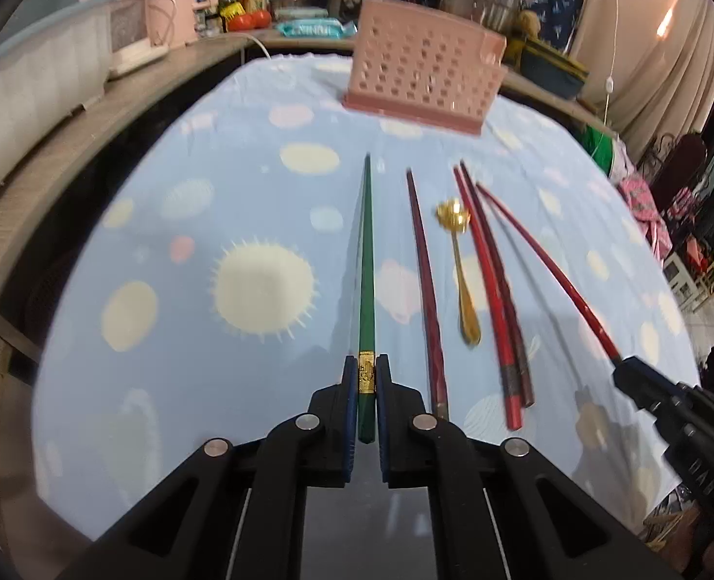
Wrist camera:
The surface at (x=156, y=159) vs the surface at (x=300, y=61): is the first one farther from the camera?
no

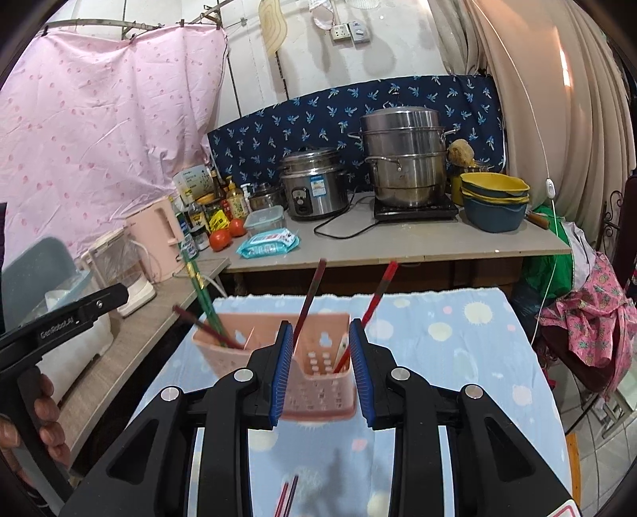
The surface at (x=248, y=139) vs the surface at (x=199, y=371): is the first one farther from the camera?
yes

